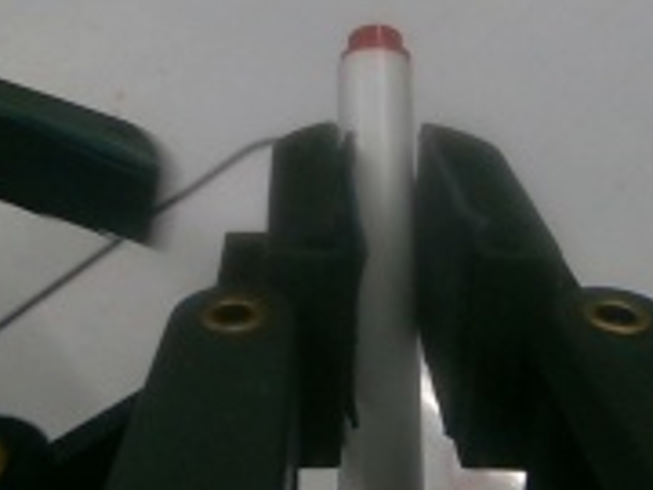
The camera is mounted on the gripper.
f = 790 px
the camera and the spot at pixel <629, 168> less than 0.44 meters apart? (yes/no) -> Yes
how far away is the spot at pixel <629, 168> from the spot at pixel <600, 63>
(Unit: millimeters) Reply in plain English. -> The straight-line distance between the spot at pixel <600, 63> and the spot at pixel <629, 168> is 62 millimeters.
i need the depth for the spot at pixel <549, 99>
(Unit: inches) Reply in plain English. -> The camera is separated from the spot at pixel <549, 99> by 12.0 inches.
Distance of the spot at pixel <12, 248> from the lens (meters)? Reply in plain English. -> The spot at pixel <12, 248> appears at a camera distance of 0.296 meters.
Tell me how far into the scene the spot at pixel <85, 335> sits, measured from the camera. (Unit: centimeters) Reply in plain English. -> Relative to the camera, the spot at pixel <85, 335> sits at a depth of 25.8 centimeters.
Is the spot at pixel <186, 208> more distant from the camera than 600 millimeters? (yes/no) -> No
